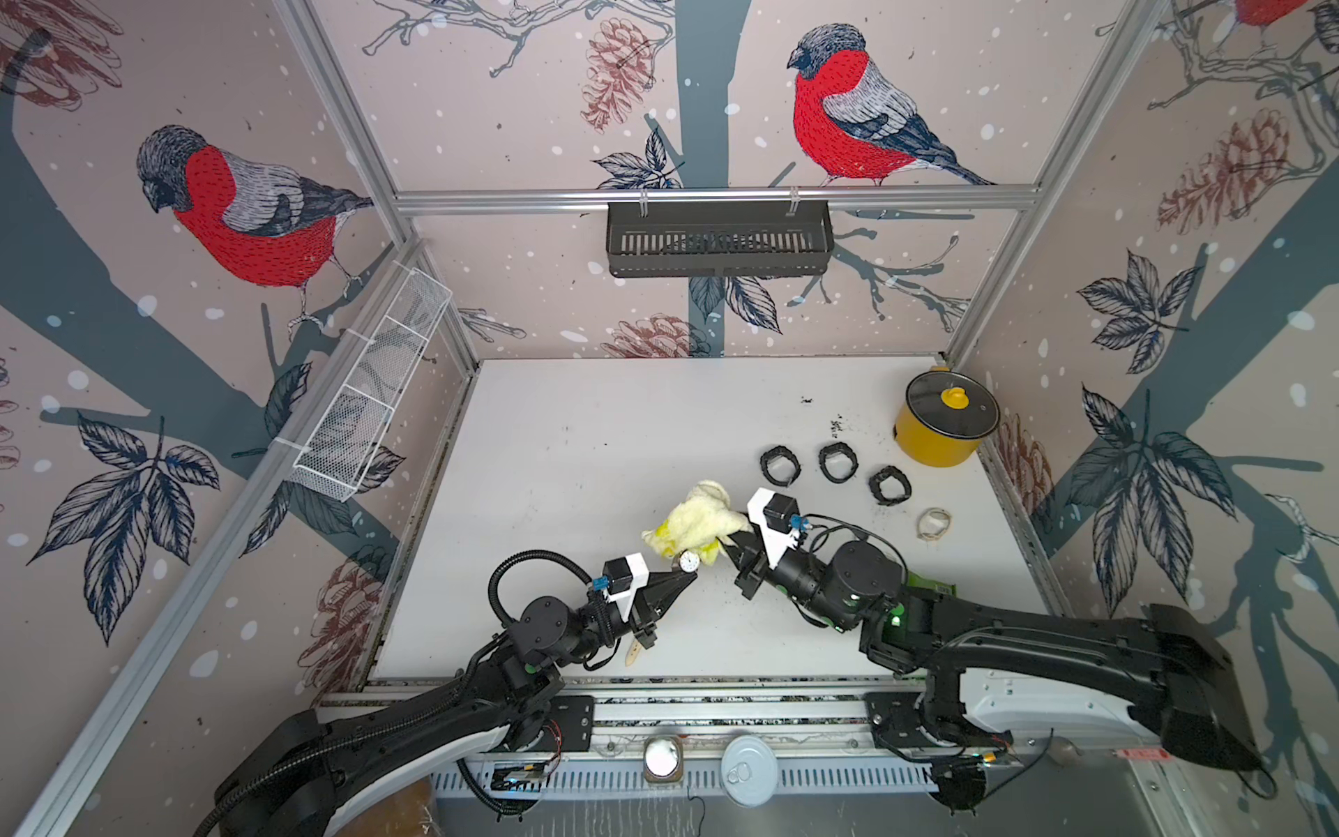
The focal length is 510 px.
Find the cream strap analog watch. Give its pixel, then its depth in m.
(932, 522), 0.959 m
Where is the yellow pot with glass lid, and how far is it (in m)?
(945, 413), 0.975 m
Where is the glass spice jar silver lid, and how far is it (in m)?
(662, 752), 0.636 m
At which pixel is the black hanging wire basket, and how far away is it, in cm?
(705, 238), 107.9 cm
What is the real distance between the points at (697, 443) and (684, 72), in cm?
67.2
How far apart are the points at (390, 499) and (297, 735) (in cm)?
55.9
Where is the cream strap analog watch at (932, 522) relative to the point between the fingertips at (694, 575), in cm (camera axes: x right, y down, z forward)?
45.4, -0.6, 27.4
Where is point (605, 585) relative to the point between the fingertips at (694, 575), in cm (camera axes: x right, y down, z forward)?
-10.5, -2.1, -9.7
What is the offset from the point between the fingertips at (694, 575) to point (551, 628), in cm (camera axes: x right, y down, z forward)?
-16.5, 2.3, -11.1
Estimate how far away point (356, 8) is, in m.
0.739
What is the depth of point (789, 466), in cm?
103.7
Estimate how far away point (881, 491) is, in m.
0.974
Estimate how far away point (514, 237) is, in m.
1.036
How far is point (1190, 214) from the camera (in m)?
0.640
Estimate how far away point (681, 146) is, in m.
0.906
